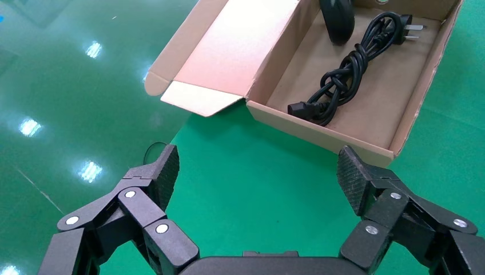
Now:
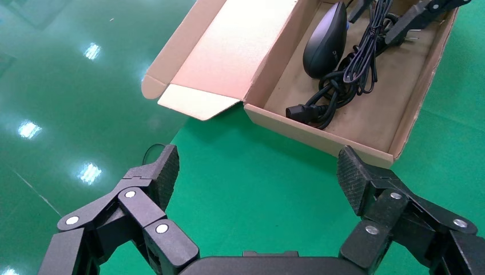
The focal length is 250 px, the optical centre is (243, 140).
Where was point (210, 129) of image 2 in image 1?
[213, 126]
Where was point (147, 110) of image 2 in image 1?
[150, 108]
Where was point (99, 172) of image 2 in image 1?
[100, 169]
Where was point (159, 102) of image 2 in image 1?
[162, 98]
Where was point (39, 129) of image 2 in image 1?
[41, 126]
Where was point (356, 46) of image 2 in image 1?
[357, 44]
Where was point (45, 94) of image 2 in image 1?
[47, 91]
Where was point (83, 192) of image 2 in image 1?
[84, 190]
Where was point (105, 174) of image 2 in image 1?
[106, 171]
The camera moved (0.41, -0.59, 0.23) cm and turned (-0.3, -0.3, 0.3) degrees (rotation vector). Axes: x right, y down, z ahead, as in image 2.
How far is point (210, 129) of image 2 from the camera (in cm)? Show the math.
In image 1: (213, 126)
Lens distortion: small
Corrected for the turn = (213, 126) rotated by (0.3, 0.3, -0.3) degrees = (214, 125)
Parallax in x = 214 - 210 = 4 px, too small to triangulate
Depth ~ 36.6 cm
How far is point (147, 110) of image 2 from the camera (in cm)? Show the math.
In image 1: (150, 108)
Lens distortion: small
Corrected for the turn = (150, 108) rotated by (0.3, 0.3, -0.3) degrees = (151, 107)
Parallax in x = 151 - 147 = 4 px, too small to triangulate
Depth ~ 41.4 cm
